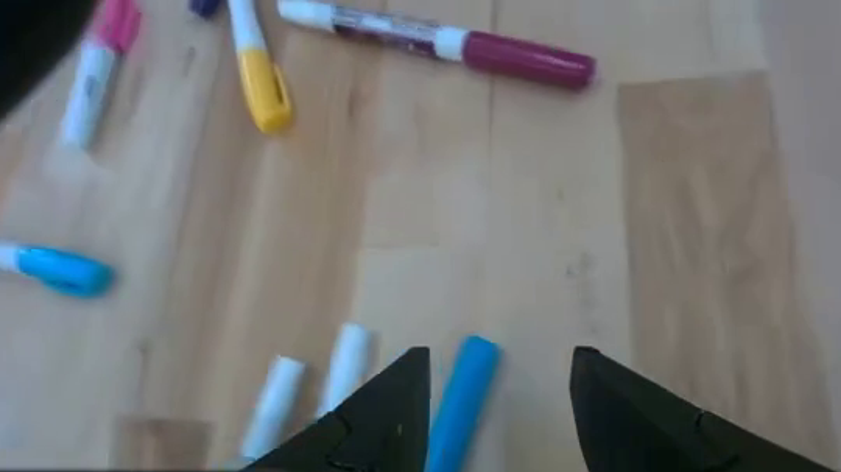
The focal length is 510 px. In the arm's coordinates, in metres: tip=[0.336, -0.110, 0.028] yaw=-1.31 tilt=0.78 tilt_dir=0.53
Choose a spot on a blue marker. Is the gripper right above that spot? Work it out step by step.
Blue marker: pixel (458, 408)
Going straight down, the gripper lands at: (528, 401)
Error right in the picture ~ -0.018 m
Error up in the picture ~ -0.002 m
Picture right, in the arm's axes = (cos(yaw), sin(yaw)) = (cos(-1.31), sin(-1.31)) = (0.258, -0.966)
Picture up, in the arm's axes = (-sin(yaw), cos(yaw)) = (0.966, 0.258)
Move = error right * picture right + error up * picture up = -0.018 * (0.258, -0.966) + (-0.002) * (0.966, 0.258) = (-0.007, 0.017) m
Target = tip + move = (0.336, -0.110) + (-0.007, 0.017) = (0.329, -0.093) m
Distance to move = sqrt((-0.007)**2 + 0.017**2) = 0.018 m
Lined up (within 0.02 m)? 0.018 < 0.02, so yes
